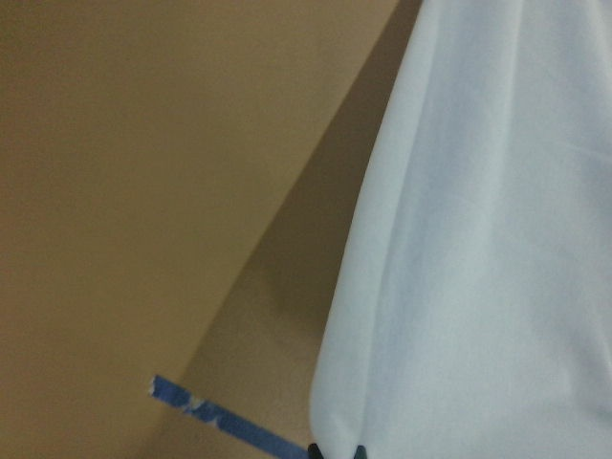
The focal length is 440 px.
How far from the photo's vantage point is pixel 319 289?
20.9 centimetres

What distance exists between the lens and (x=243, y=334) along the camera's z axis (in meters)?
0.206

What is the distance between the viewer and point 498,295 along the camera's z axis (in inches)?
8.70

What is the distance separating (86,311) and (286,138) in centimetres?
11.7

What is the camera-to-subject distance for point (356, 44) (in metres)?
0.203

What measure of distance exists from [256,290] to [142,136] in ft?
0.277

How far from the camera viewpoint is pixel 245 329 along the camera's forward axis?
206 millimetres

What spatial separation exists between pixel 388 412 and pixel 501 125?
0.143 meters

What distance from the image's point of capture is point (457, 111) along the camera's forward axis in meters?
0.211

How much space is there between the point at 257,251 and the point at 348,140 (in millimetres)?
66

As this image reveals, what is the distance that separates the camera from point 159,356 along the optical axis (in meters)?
0.201

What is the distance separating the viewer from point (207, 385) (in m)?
0.206

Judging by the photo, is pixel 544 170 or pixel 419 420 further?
pixel 544 170

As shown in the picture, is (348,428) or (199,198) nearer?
(348,428)

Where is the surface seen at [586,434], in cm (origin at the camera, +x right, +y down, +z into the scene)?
(14.6, 10.6, 23.0)

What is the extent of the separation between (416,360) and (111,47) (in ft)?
0.616

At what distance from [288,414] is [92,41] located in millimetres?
188

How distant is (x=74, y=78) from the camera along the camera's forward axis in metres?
0.187

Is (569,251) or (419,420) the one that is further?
(569,251)

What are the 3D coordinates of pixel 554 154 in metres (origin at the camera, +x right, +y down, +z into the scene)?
(0.123, -0.039, 0.221)

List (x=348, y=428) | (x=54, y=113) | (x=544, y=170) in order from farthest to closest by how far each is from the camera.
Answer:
(x=544, y=170), (x=54, y=113), (x=348, y=428)

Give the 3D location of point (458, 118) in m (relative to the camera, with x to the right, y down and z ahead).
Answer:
(0.072, -0.054, 0.211)

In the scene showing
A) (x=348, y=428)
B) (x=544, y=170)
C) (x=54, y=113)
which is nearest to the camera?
(x=348, y=428)
